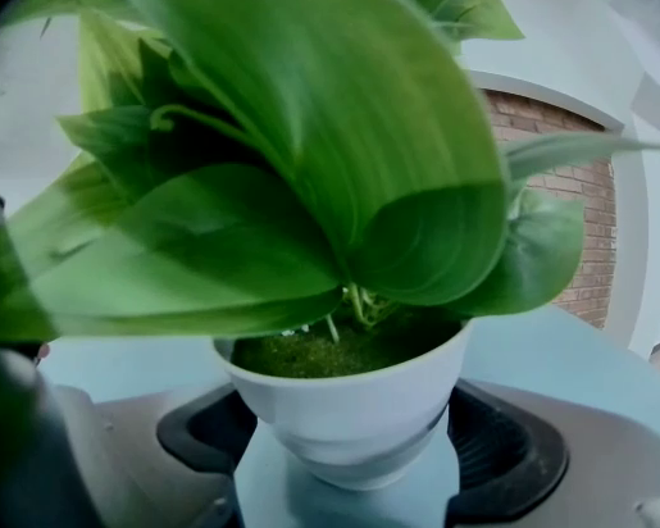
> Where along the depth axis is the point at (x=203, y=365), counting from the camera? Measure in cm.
19.8 cm
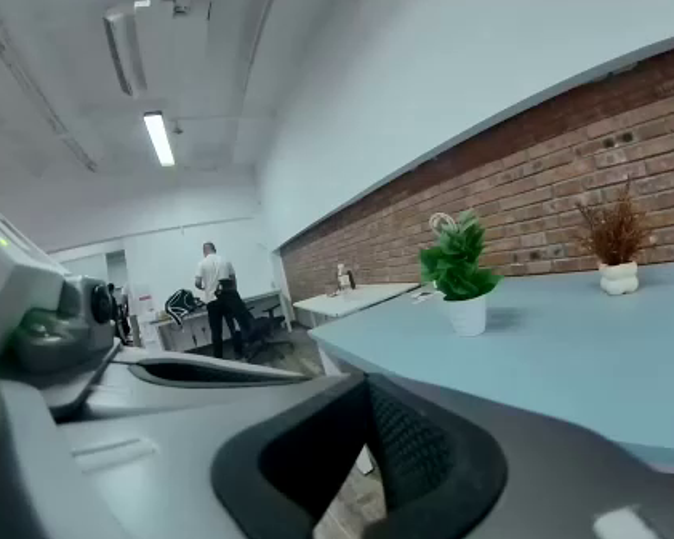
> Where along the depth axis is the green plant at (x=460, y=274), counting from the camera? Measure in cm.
48.2 cm
